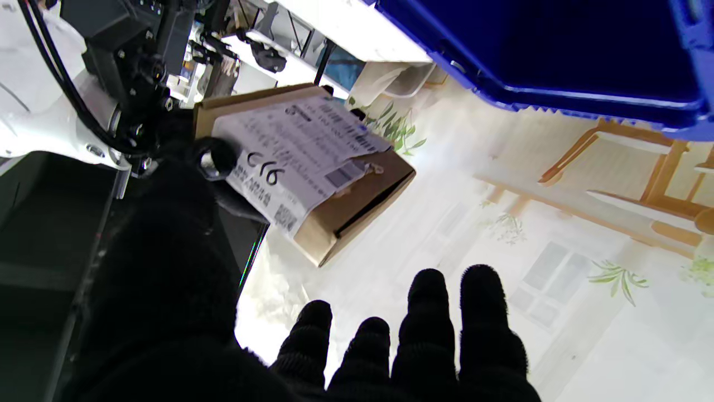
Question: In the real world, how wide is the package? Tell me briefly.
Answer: The package has a width of 11.4 cm.

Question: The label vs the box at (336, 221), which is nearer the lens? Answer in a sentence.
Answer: Between the label and the box at (336, 221), the lens is nearest to the box.

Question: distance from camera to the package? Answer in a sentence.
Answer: As far as I can tell, the package is 17.6 cm from the camera.

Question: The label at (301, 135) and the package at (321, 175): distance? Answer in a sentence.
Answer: In the real scene, the label at (301, 135) and the package at (321, 175) are separated by 3.3 cm, point to point.

